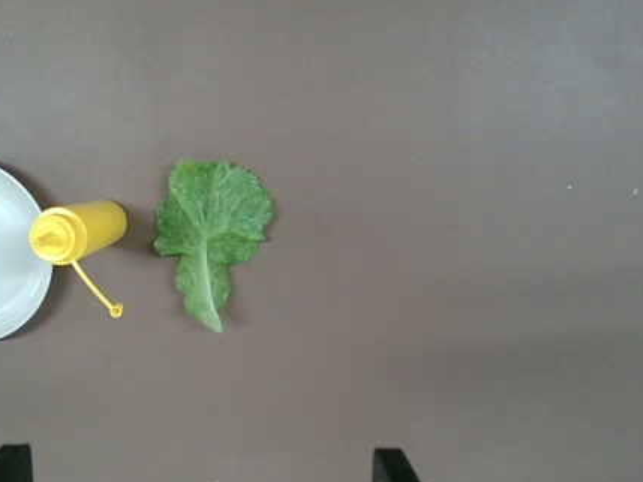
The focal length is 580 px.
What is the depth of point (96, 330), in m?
0.63
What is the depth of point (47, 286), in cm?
59.8
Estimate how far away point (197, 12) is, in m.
0.57
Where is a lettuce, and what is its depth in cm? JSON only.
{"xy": [210, 232], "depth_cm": 58.3}
